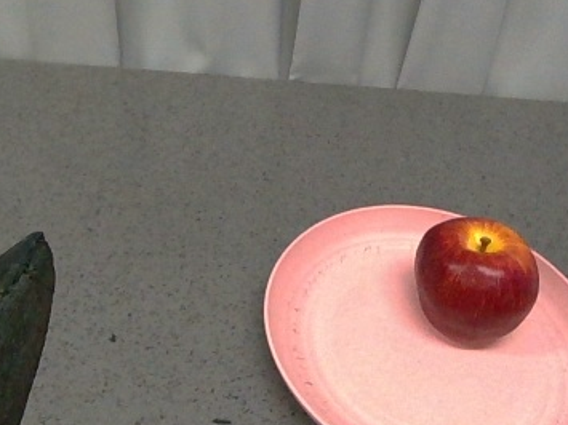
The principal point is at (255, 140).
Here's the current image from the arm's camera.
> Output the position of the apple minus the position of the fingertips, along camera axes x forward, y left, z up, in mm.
[295, -128, -68]
